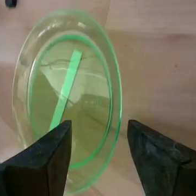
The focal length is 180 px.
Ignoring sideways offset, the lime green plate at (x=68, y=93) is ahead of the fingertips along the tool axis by 4.5 centimeters.
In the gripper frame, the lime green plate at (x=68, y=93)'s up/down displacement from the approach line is 1.0 centimeters up.
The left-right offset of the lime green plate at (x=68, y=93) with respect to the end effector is 2.5 centimeters to the left.
